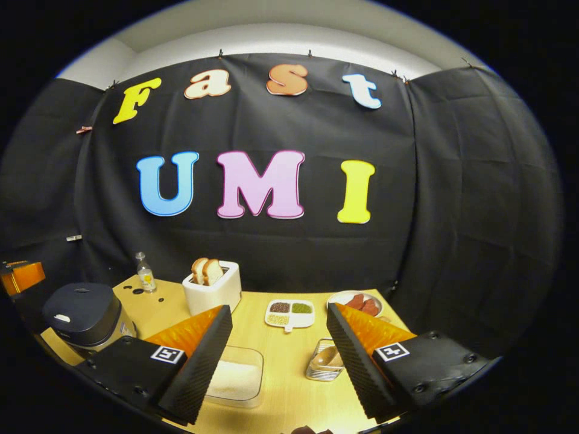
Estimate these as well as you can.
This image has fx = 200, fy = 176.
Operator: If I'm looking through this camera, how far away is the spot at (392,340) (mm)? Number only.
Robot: 71
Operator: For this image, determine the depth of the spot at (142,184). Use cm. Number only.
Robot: 73.4
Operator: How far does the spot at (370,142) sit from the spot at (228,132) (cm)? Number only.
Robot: 67.5
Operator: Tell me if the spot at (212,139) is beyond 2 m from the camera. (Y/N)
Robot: N
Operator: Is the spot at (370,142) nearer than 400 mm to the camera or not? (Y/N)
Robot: N
